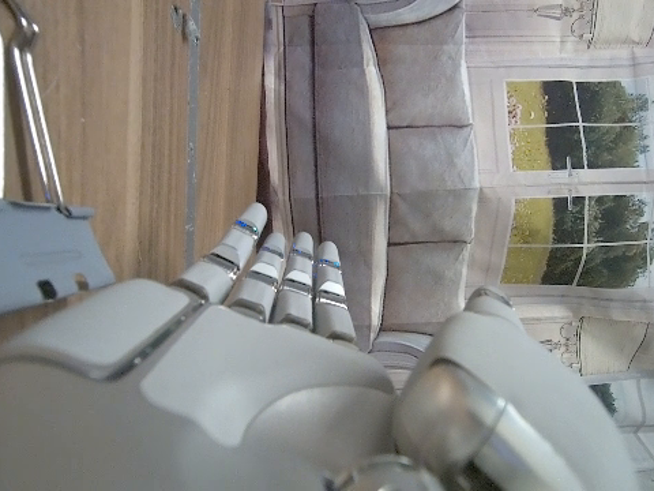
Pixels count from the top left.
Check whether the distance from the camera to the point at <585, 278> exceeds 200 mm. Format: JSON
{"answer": true}
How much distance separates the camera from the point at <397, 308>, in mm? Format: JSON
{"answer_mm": 551}
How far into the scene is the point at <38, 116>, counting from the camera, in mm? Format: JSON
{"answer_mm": 128}
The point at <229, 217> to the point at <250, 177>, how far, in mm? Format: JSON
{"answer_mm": 106}
